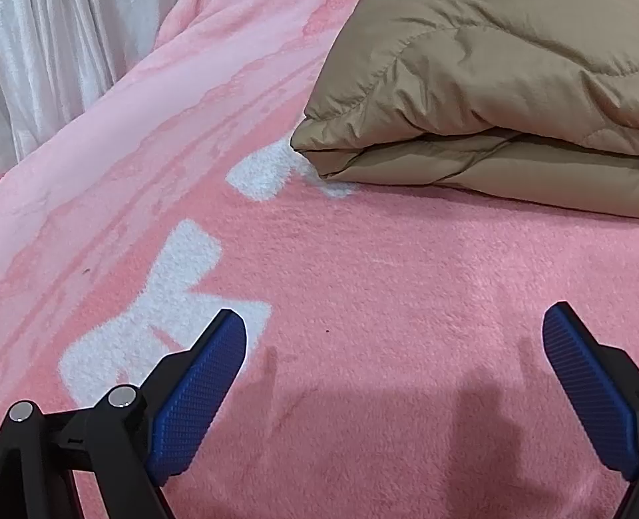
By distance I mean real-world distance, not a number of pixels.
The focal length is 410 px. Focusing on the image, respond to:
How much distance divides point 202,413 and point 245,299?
0.091 meters

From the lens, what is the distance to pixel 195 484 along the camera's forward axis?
0.129 metres

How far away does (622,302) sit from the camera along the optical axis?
0.420 ft

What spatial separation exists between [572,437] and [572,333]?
4.7 centimetres

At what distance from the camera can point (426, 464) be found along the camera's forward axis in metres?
0.117

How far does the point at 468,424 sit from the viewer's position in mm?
121

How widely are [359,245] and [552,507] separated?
0.135 metres

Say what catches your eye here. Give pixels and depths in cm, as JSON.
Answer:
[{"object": "pink bed", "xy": [393, 281], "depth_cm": 16.8}]

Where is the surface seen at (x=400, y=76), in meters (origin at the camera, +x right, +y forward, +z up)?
(0.033, 0.157, 0.077)

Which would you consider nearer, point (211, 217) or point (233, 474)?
point (233, 474)

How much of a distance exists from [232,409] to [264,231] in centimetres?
9.4

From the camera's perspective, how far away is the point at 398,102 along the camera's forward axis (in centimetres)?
15.9

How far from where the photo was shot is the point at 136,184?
0.917 feet

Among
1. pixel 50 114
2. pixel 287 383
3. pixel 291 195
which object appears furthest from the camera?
pixel 50 114

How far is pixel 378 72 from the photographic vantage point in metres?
0.166

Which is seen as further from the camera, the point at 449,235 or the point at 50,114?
the point at 50,114

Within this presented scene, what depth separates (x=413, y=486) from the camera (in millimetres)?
113

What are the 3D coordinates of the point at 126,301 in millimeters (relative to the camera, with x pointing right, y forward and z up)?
(-104, 201, -25)
